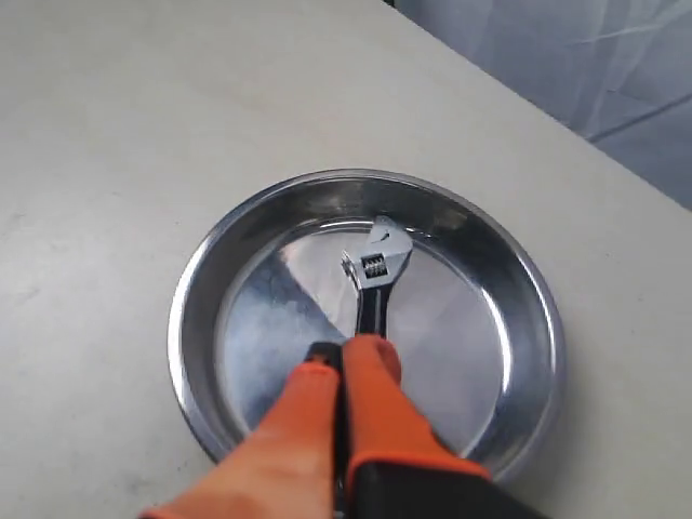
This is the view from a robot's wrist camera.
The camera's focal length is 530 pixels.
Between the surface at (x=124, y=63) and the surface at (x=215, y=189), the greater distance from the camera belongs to the surface at (x=124, y=63).
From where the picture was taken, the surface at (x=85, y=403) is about 32.1 cm away.
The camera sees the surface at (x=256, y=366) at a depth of 33.8 cm.
